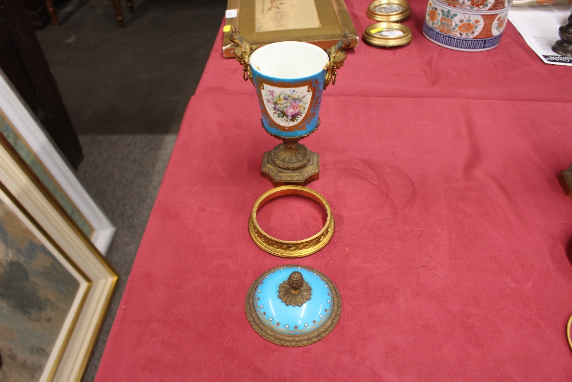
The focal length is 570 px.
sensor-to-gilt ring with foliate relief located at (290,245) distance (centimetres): 82.2
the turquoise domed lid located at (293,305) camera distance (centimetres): 74.9
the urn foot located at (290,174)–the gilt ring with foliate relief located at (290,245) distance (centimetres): 14.6
